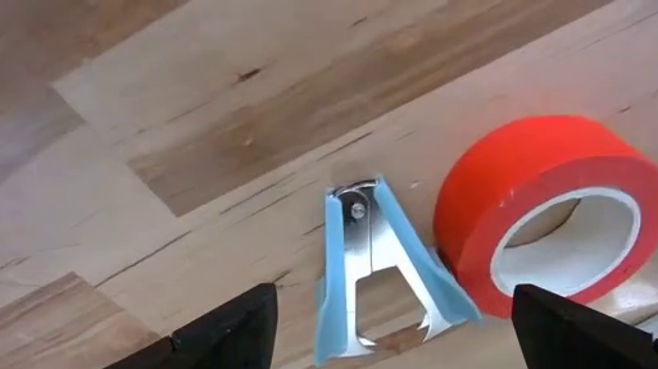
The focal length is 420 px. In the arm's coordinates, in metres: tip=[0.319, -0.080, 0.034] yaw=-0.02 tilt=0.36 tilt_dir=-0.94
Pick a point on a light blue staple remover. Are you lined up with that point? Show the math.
Light blue staple remover: pixel (372, 241)
Going straight down, the gripper lands at: (373, 252)
Error right in the picture ≈ 0.000 m
Error up in the picture ≈ 0.004 m
Picture right, in the arm's axes = (cos(yaw), sin(yaw)) = (cos(-0.02), sin(-0.02)) = (1.000, -0.020)
Picture up, in the arm's axes = (-sin(yaw), cos(yaw)) = (0.020, 1.000)
Move = error right · picture right + error up · picture up = 0.000 · (1.000, -0.020) + 0.004 · (0.020, 1.000) = (0.000, 0.004) m
New position = tip + move = (0.319, -0.080) + (0.000, 0.004) = (0.319, -0.076) m
Distance to move = √(0.000² + 0.004²) = 0.004 m
Lined up (within 0.02 m)? 0.004 < 0.02, so yes
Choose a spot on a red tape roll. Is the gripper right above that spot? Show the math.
Red tape roll: pixel (552, 160)
Going straight down, the gripper lands at: (373, 252)
Error right in the picture ≈ 0.042 m
Error up in the picture ≈ 0.034 m
Picture right, in the arm's axes = (cos(yaw), sin(yaw)) = (cos(-0.02), sin(-0.02)) = (1.000, -0.020)
Picture up, in the arm's axes = (-sin(yaw), cos(yaw)) = (0.020, 1.000)
Move = error right · picture right + error up · picture up = 0.042 · (1.000, -0.020) + 0.034 · (0.020, 1.000) = (0.043, 0.033) m
New position = tip + move = (0.319, -0.080) + (0.043, 0.033) = (0.362, -0.047) m
Distance to move = √(0.043² + 0.033²) = 0.054 m
Lined up (within 0.02 m)? 0.054 ≥ 0.02, so no
